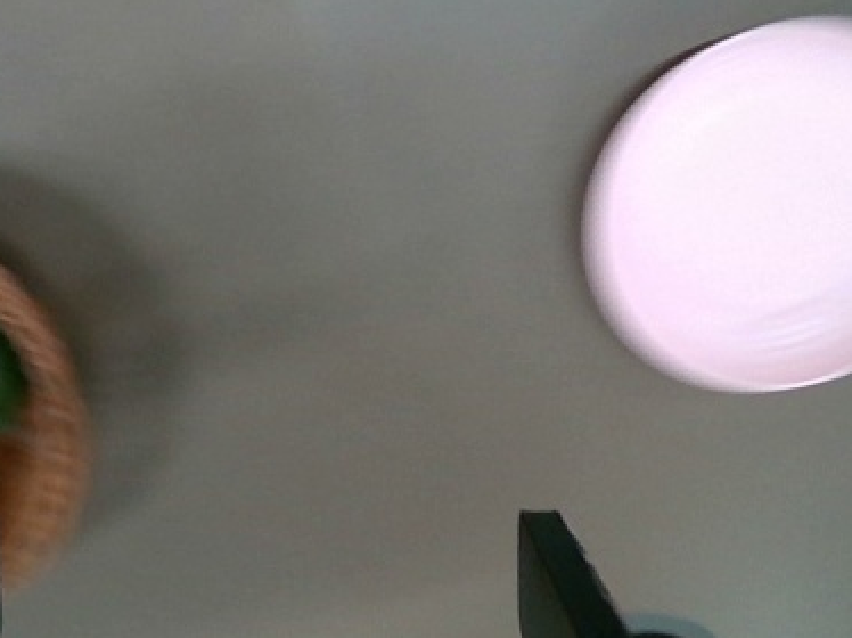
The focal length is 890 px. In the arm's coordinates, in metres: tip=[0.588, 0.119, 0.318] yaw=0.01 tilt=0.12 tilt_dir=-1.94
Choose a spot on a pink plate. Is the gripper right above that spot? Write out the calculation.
Pink plate: pixel (791, 203)
Where the gripper would land: (319, 180)
Gap right in the image ~ 0.255 m
Gap up in the image ~ -0.013 m
Image right, in the arm's axes = (cos(yaw), sin(yaw)) = (cos(0.01), sin(0.01)) = (1.000, 0.010)
Image up, in the arm's axes = (-sin(yaw), cos(yaw)) = (-0.010, 1.000)
Move = gap right * image right + gap up * image up = 0.255 * (1.000, 0.010) + (-0.013) * (-0.010, 1.000) = (0.255, -0.010) m
Goal = tip + move = (0.588, 0.119) + (0.255, -0.010) = (0.843, 0.109) m
Length of the move = sqrt(0.255**2 + (-0.010)**2) = 0.255 m
Lined up (within 0.02 m)? 0.255 >= 0.02, so no
